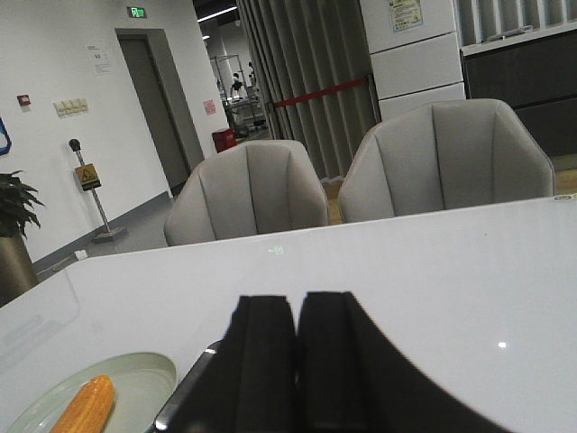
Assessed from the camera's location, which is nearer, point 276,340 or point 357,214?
point 276,340

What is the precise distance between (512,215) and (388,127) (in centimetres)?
47.9

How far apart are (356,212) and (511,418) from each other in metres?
0.774

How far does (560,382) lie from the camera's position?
1.340 ft

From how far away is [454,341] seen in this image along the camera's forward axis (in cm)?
49.9

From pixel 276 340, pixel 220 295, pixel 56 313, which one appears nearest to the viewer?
pixel 276 340

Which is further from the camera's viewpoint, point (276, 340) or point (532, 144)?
point (532, 144)

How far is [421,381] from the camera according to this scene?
7.3 cm

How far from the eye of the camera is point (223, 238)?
52.18 inches

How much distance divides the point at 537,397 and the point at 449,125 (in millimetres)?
833

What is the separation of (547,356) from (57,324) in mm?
778

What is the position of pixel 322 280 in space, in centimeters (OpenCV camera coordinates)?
(5.9, 12.0, 72.1)

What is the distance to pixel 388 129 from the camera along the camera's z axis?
117.7cm

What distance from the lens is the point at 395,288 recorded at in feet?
2.099

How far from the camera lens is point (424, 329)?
53.2cm

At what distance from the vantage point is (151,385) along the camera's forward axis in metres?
0.542

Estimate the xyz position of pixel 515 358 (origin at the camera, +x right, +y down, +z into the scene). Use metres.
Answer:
(0.231, 0.154, 0.452)

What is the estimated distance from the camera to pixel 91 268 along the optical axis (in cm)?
109.3

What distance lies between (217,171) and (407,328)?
2.934 ft

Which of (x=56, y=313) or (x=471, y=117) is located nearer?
(x=56, y=313)

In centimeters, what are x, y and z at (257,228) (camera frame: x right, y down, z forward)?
(-8.6, 6.8, 133.0)

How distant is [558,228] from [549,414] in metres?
0.393

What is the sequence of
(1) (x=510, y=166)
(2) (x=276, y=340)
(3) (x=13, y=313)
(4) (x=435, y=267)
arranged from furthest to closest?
(1) (x=510, y=166) → (3) (x=13, y=313) → (4) (x=435, y=267) → (2) (x=276, y=340)
